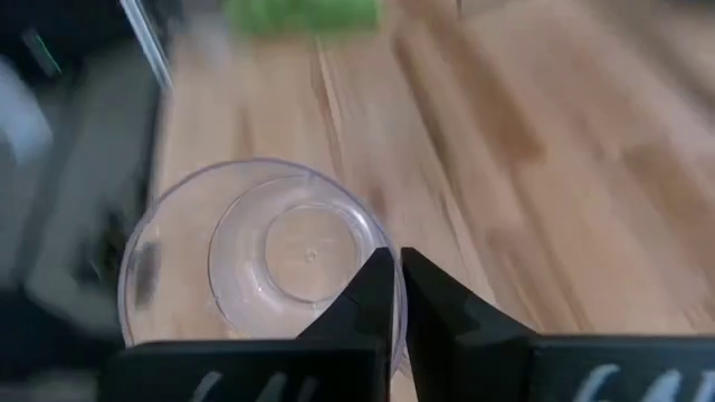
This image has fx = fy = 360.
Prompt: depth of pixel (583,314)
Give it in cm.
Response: roughly 25 cm

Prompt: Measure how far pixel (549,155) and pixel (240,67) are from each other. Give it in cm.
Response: roughly 43 cm

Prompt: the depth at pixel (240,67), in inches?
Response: roughly 21 in

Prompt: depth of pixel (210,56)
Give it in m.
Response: roughly 0.57 m

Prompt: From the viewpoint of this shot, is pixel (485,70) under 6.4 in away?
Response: nope

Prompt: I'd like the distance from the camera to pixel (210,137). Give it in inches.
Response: roughly 18 in

